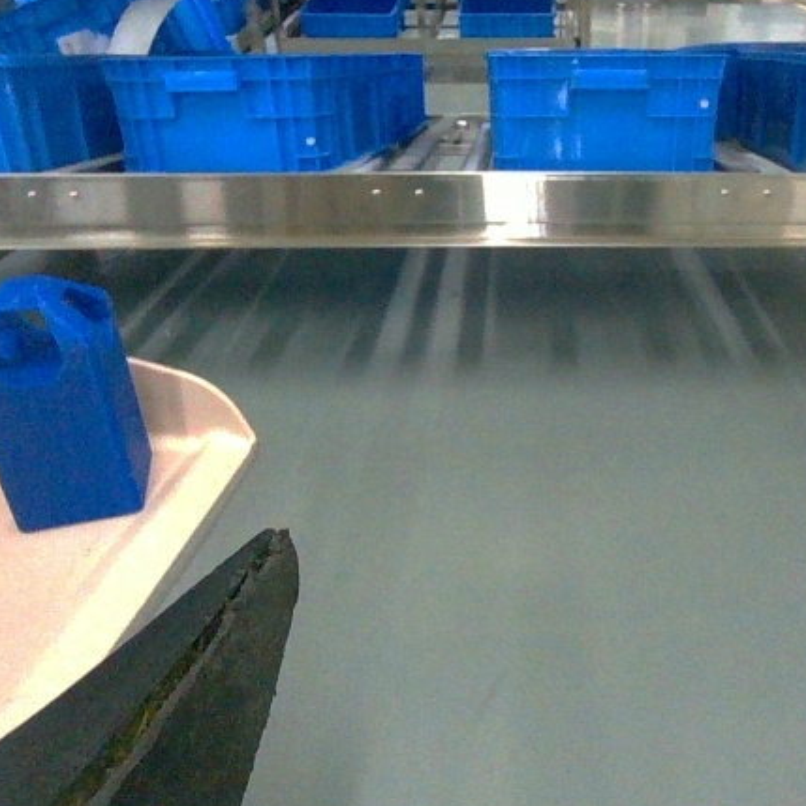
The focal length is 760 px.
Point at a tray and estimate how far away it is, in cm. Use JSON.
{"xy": [10, 615], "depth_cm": 24.8}
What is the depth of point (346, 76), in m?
1.172
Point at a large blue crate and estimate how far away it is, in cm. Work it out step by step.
Location: (573, 109)
Edge pixels: (493, 110), (716, 110)
Span in pixels = 716 - 493 = 223 px
Real span: about 29.9 cm
Depth = focal length * real span / span in pixels = 760 * 29.9 / 223 = 101.9 cm
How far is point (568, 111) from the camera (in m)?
1.038
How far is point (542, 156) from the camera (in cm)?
106.5
